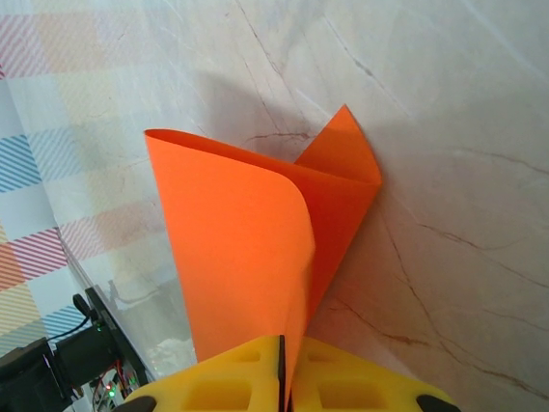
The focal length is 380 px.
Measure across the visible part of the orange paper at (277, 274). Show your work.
Actual size ≈ 5.0 cm
Endpoints: (263, 156), (290, 380)
Apparent size = √((290 - 263)² + (380 - 156)²) = 226 px
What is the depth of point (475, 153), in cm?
6.2
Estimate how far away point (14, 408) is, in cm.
39.1
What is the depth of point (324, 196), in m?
0.082
